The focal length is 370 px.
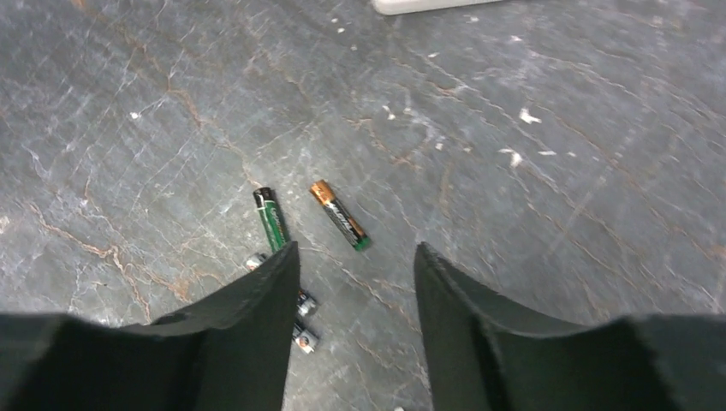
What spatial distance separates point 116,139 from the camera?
21.7cm

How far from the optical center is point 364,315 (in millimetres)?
198

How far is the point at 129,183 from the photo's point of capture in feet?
0.70

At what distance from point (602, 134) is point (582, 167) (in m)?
0.02

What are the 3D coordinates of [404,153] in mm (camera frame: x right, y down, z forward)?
(24, -29, 206)

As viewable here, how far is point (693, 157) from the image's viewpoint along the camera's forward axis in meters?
0.20

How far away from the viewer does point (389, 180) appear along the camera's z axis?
0.20 meters

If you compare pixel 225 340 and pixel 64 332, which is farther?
pixel 225 340

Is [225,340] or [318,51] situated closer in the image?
[225,340]

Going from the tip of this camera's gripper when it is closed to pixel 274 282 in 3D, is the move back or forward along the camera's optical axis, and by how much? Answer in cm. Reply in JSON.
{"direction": "back", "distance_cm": 5.0}

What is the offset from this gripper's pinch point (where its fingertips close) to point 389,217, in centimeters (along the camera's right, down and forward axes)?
(1.7, -1.1, 5.3)

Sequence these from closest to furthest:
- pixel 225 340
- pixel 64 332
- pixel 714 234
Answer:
pixel 64 332, pixel 225 340, pixel 714 234

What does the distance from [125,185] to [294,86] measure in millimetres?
114

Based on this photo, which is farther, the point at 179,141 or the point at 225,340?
the point at 179,141

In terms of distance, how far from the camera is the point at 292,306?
12.2cm

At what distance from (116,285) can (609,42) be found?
310 millimetres

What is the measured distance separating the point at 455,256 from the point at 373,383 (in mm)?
79

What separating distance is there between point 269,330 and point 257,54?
0.18 m

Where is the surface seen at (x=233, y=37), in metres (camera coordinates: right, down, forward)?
(-0.076, -0.101, 0.220)

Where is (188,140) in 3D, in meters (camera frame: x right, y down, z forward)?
(-0.100, -0.038, 0.215)

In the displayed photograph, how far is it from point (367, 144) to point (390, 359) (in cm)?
11.7

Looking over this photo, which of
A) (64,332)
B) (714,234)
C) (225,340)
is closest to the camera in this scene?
(64,332)

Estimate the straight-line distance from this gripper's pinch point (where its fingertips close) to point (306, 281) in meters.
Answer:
0.06

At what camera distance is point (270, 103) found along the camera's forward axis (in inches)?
8.43

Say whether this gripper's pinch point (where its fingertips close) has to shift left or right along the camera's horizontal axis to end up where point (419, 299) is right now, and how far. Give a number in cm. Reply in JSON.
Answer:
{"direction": "right", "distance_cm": 2.2}

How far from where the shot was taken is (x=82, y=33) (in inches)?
8.92

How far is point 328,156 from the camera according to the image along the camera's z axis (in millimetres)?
209
